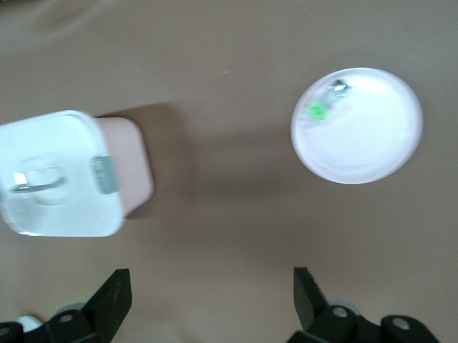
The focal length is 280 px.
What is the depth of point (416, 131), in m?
0.41
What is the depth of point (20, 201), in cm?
57.8
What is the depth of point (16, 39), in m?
0.67
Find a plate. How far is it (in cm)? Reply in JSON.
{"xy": [356, 133], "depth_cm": 45.1}
